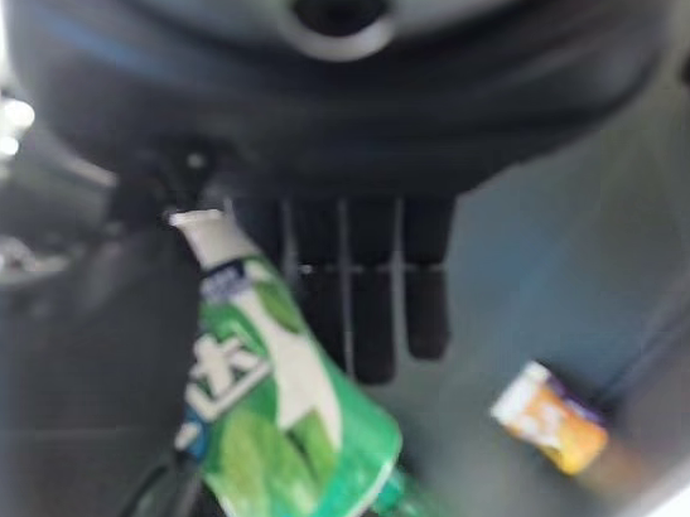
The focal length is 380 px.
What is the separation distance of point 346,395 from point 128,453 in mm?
46

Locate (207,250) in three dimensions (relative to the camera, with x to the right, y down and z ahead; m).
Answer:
(-0.031, -0.002, 0.087)

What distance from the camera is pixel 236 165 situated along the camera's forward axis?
68 mm

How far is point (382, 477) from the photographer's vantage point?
8.5 cm

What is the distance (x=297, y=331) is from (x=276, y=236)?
0.101 feet

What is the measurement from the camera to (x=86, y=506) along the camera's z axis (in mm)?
64

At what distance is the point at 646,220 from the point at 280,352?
0.39 m

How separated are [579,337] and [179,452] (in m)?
0.41

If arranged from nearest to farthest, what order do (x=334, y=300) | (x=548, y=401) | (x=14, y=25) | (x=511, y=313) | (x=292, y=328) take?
(x=14, y=25)
(x=292, y=328)
(x=334, y=300)
(x=548, y=401)
(x=511, y=313)

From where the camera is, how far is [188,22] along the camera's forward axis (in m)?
0.05

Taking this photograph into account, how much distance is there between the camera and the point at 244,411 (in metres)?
0.08

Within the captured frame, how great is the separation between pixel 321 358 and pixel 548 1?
0.251 ft

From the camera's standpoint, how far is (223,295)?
8.5 cm

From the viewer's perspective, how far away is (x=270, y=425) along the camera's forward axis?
0.08m

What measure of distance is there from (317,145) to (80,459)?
0.211 feet

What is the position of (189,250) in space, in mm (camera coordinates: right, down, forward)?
(-28, -1, 69)

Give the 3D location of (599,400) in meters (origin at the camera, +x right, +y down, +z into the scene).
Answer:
(0.254, 0.142, 0.363)

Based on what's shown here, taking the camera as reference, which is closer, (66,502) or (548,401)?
(66,502)

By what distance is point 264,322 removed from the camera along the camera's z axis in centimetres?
8.7

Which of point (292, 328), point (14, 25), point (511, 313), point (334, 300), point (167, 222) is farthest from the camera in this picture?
point (511, 313)

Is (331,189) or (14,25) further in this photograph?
(331,189)

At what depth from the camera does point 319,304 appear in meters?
0.11

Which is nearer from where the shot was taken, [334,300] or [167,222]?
[167,222]
